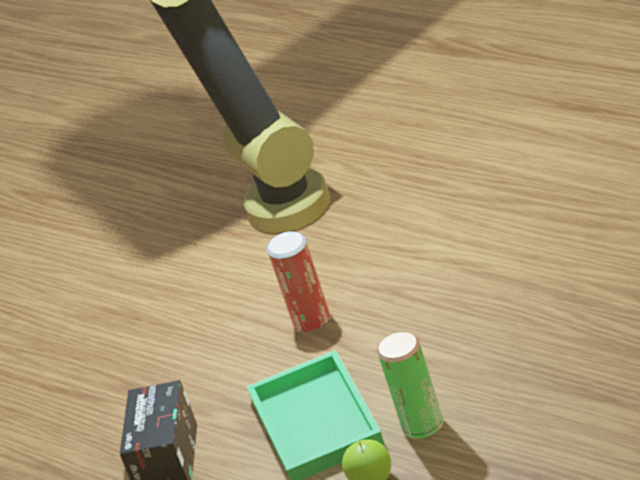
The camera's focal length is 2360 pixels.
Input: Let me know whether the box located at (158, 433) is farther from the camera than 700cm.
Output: no
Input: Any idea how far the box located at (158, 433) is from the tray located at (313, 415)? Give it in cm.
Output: 20
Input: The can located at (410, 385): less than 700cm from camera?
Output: yes
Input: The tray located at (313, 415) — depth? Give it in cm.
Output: 299
